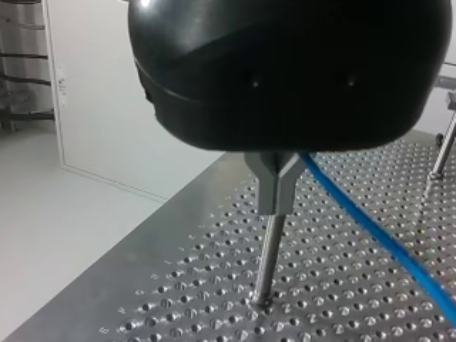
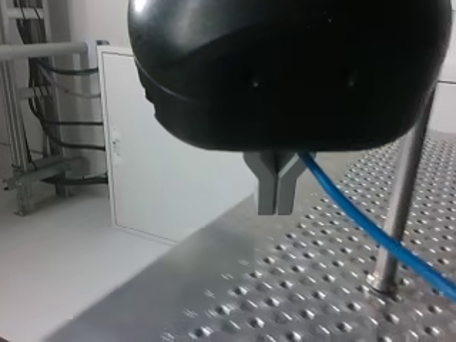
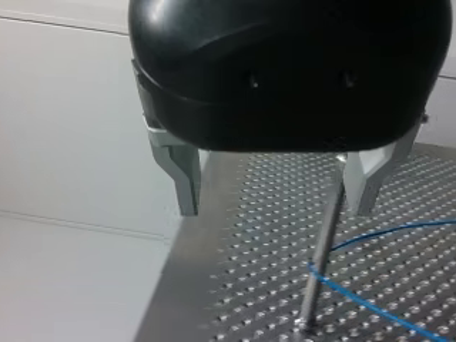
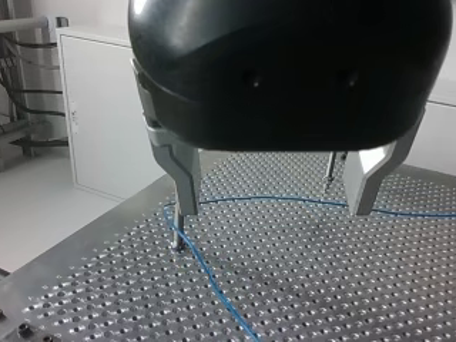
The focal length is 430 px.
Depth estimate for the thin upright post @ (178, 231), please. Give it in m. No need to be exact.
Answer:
The z-distance from the camera to the thin upright post @ (178, 231) is 0.5 m.
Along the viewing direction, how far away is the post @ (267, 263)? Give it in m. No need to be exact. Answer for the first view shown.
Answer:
The z-distance from the camera to the post @ (267, 263) is 0.3 m.
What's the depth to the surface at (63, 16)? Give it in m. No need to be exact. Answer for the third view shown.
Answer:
The depth at the surface at (63, 16) is 1.2 m.
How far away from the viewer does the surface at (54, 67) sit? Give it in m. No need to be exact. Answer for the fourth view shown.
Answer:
The photo places the surface at (54, 67) at a depth of 2.1 m.
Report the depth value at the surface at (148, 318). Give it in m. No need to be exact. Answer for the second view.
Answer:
Relative to the camera, the surface at (148, 318) sits at a depth of 0.2 m.
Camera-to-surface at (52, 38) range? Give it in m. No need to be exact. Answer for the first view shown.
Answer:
The surface at (52, 38) appears at a camera distance of 1.5 m.
